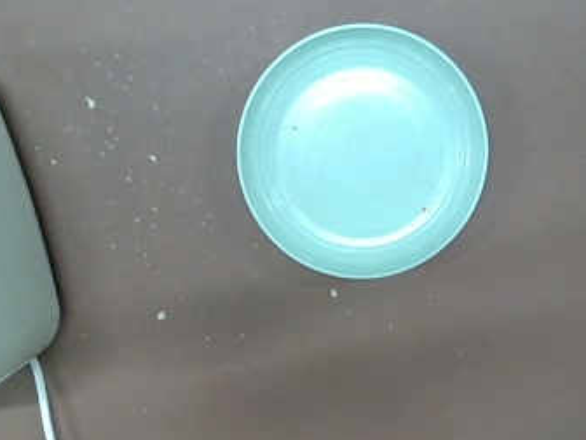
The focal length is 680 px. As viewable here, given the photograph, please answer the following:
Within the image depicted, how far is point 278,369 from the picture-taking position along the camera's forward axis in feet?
1.944

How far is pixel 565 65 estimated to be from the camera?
542 millimetres

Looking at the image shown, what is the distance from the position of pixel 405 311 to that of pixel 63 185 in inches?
12.09

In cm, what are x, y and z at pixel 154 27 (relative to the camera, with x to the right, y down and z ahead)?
(-10.9, -15.1, 55.7)

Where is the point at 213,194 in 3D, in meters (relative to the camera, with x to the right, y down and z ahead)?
(-0.065, -0.020, 0.573)

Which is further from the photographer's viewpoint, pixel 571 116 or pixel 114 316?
pixel 114 316

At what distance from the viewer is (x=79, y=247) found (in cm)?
58.6

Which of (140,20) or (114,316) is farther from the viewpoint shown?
(114,316)

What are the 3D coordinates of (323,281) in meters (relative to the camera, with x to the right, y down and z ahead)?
(0.027, 0.054, 0.579)

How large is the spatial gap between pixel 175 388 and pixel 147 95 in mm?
253

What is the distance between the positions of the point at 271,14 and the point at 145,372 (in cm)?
32.2

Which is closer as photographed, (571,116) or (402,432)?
(571,116)

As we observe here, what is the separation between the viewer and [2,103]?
1.875 feet

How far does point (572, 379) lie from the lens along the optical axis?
578mm

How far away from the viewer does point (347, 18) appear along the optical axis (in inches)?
21.55

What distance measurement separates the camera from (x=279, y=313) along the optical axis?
58.5 centimetres

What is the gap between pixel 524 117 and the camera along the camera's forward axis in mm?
550

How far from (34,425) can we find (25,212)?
20.2 cm

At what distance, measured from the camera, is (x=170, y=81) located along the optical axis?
1.844ft

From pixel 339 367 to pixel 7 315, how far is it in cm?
27.1

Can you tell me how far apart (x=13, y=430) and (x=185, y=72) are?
14.06 inches
